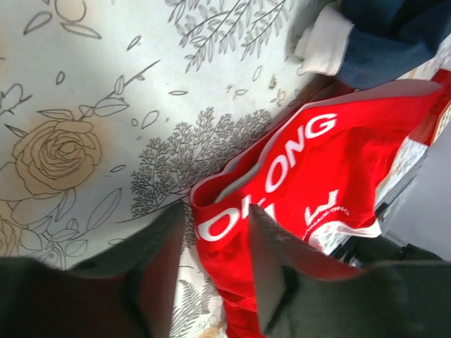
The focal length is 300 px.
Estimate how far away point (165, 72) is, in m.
0.109
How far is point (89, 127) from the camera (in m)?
0.099
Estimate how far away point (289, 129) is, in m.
0.174
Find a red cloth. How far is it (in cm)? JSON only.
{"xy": [321, 158], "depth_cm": 21.8}
